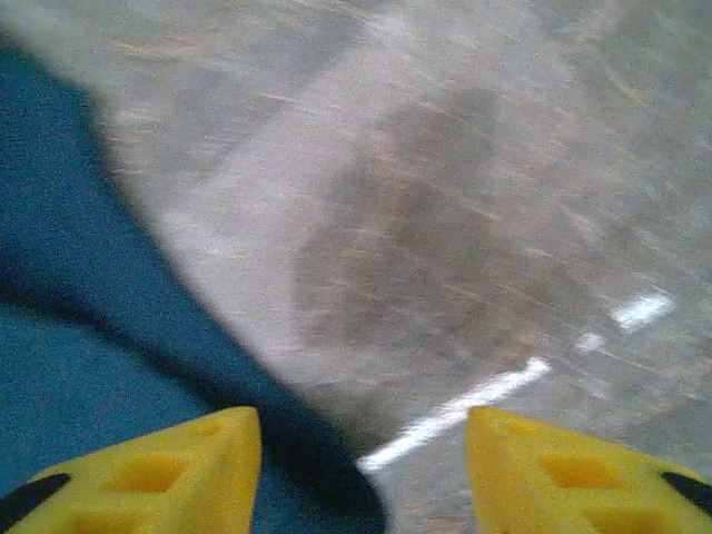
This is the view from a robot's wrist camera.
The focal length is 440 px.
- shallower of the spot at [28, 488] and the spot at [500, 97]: the spot at [28, 488]
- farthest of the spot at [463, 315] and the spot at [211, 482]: the spot at [463, 315]
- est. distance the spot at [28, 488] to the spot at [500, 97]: 11.1cm
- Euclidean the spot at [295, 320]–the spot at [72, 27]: 9.4cm
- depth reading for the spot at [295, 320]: 12.1cm
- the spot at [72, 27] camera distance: 10.9cm
